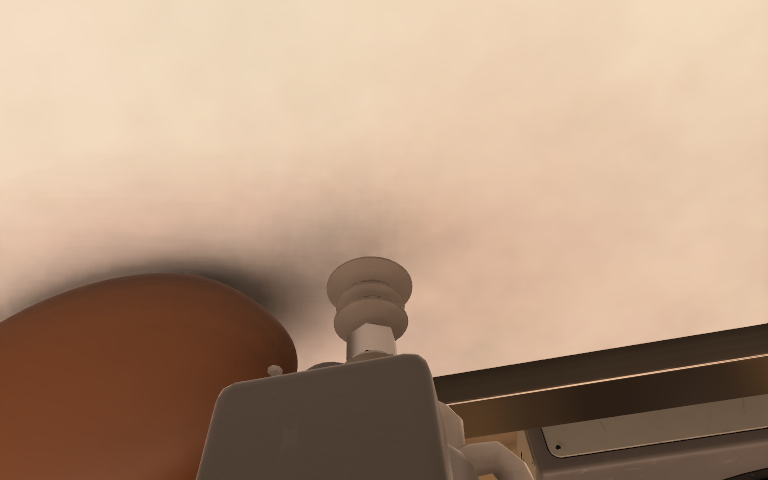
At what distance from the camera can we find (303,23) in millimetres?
112

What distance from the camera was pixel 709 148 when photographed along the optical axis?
0.140 metres

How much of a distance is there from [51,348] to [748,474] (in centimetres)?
45.4

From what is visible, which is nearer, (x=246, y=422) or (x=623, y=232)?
(x=246, y=422)

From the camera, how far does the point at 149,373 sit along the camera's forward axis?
0.123 m

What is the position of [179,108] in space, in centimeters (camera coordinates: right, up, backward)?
(-5.5, 3.5, -12.4)

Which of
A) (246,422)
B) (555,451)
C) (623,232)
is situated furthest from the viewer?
(555,451)

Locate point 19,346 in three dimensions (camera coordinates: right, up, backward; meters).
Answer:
(-0.104, -0.030, -0.132)

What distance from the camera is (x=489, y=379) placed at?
24.8 centimetres

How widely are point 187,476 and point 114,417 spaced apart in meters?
0.024

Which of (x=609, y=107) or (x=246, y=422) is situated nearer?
(x=246, y=422)

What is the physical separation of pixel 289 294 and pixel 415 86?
0.290 feet

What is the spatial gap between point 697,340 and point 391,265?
0.202m

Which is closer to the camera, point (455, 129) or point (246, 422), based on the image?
point (246, 422)

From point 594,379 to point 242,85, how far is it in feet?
0.708

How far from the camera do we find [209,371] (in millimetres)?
124

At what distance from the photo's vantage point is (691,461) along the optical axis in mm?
334

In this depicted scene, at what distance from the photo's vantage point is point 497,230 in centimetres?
15.6

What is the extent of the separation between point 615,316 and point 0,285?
0.752 feet

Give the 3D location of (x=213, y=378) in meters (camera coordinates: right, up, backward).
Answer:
(-0.045, -0.037, -0.123)

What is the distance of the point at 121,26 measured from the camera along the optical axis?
11.1 centimetres

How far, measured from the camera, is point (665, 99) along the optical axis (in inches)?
5.10

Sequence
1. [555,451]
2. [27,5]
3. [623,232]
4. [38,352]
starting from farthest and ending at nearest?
[555,451]
[623,232]
[38,352]
[27,5]
